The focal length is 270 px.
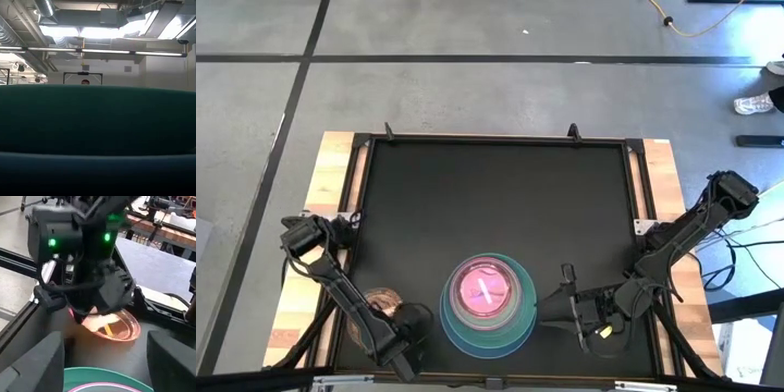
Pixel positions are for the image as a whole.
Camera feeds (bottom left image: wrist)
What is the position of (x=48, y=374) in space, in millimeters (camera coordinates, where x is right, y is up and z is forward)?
(-14, -23, 76)

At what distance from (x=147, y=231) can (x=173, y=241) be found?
185 millimetres

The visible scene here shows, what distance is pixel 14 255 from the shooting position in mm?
725

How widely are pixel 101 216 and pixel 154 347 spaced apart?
0.290 m

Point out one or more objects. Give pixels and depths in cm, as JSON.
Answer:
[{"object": "plate", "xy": [113, 325], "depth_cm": 57.5}]

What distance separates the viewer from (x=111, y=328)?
560 mm

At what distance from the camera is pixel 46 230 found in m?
0.351

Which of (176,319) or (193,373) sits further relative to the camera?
(176,319)

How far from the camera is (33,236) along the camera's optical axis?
0.377m

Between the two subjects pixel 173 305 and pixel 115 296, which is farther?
pixel 173 305

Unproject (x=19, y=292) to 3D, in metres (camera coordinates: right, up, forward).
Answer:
(-0.664, 0.010, 2.272)

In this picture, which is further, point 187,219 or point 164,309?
point 187,219

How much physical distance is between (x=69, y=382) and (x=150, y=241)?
1686 mm

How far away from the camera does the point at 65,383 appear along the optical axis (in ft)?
1.136

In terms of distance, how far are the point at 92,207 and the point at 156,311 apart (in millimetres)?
362

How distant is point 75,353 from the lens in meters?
0.463

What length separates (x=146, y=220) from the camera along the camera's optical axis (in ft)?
6.279

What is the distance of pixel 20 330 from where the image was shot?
0.475 metres
